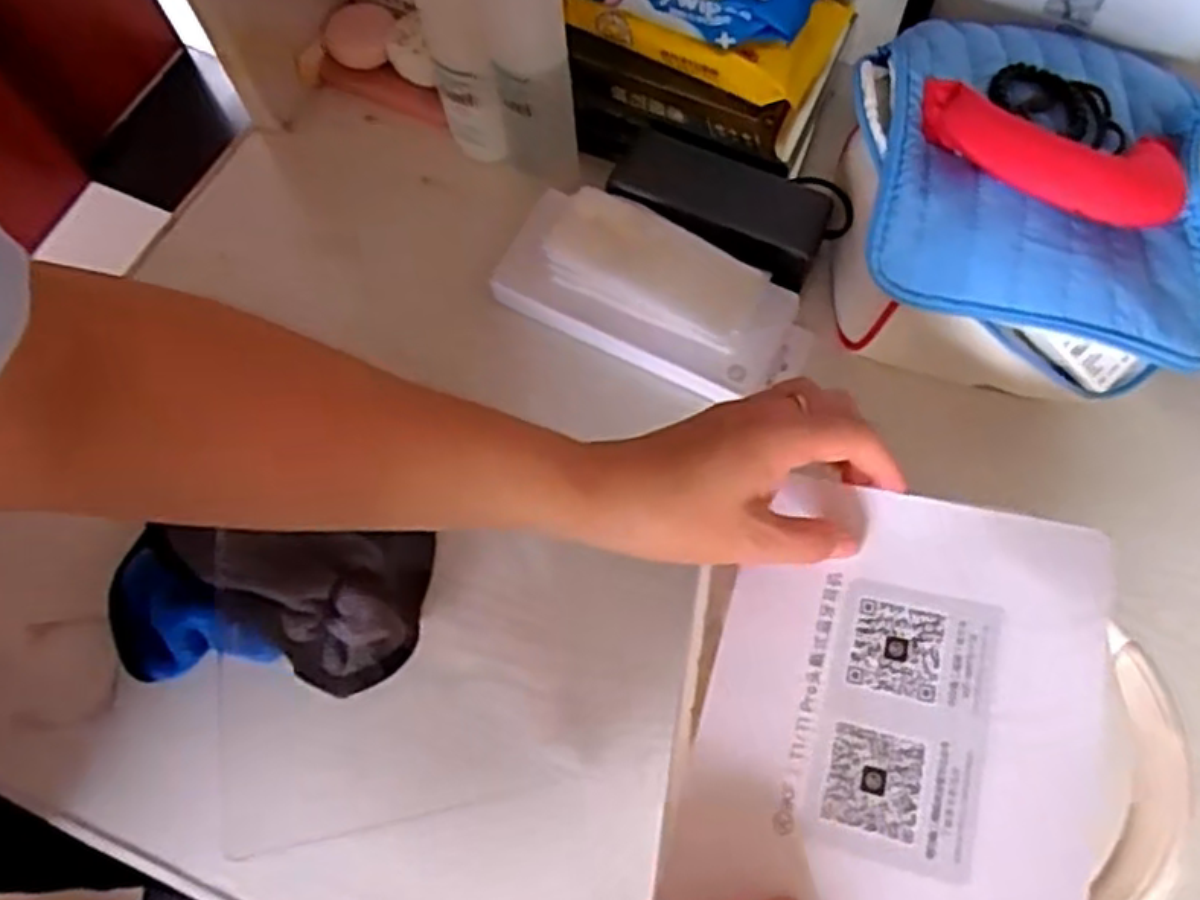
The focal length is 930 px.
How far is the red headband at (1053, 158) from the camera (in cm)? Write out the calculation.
Endpoints: (921, 121), (1185, 196)
Actual size: about 13.9 cm
Size in the image = sqrt((1185 - 921)^2 + (196 - 121)^2) = 274 px
Depth = focal length * actual size / size in the image = 930 * 13.9 / 274 = 47.2 cm
